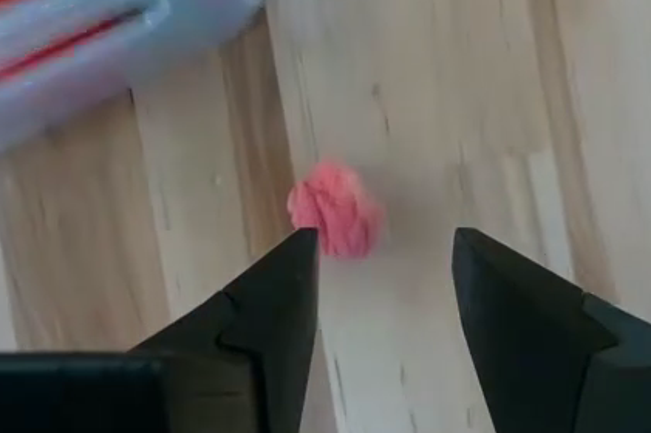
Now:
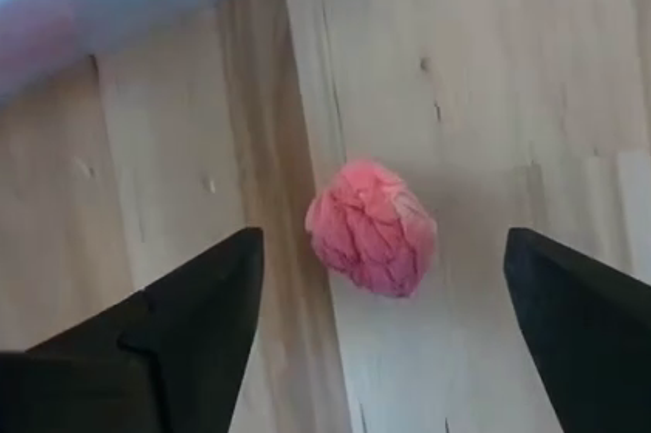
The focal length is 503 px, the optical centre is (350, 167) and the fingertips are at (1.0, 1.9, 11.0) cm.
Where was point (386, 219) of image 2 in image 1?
[344, 200]
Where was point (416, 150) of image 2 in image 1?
[369, 152]
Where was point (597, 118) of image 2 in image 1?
[510, 128]
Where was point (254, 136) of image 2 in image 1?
[248, 142]
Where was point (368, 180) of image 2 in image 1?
[332, 172]
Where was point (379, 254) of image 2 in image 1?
[340, 226]
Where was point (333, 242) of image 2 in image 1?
[307, 218]
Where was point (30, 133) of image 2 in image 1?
[83, 145]
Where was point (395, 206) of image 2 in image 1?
[350, 190]
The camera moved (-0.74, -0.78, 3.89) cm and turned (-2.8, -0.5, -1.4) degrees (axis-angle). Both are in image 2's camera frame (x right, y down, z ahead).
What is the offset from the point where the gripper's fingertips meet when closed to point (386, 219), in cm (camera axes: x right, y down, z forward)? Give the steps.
Same point in image 1: (344, 200)
Lens distortion: small
With the camera's turn undone = (344, 200) rotated by (2.8, 0.5, 1.4) degrees = (348, 175)
Parallax in y = 175 - 219 = -44 px
Pixels from centre = 175 - 167 = 8 px
Depth = (focal length · move down - pixels from centre · move ahead) / parallax = (503 · (-0.78) - 8 · 3.89) / (-44) = (-392.34 - 31.12) / (-44) = -423.46 / (-44) = 9.6 cm
Right of the camera = (x - centre x) · depth / focal length = (386 - 350) · 9.6 / 503 = 0.7 cm
Down from the camera = (y - centre y) · depth / focal length = (219 - 167) · 9.6 / 503 = 1.0 cm
Offset = (right, down, depth) - fingertips = (0.7, 1.0, 9.6) - (1.0, 1.9, 11.0) = (-0.3, -0.9, -1.4) cm
Between the fingers? maybe
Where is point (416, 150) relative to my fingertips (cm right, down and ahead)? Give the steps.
Same point in image 1: (369, 152)
Lens distortion: small
With the camera's turn undone = (369, 152) rotated by (2.8, 0.5, 1.4) degrees = (374, 128)
Parallax in x = 374 - 416 = -42 px
Pixels from centre = 374 - 350 = 24 px
Depth = (focal length · move right - pixels from centre · move ahead) / parallax = (503 · (-0.74) - 24 · 3.89) / (-42) = (-372.22 - 93.36) / (-42) = -465.58 / (-42) = 11.1 cm
Right of the camera = (x - centre x) · depth / focal length = (416 - 350) · 11.1 / 503 = 1.5 cm
Down from the camera = (y - centre y) · depth / focal length = (150 - 167) · 11.1 / 503 = -0.4 cm
Offset = (right, down, depth) - fingertips = (1.5, -0.4, 11.1) - (1.0, 1.9, 11.0) = (0.5, -2.3, 0.1) cm
Between the fingers? no
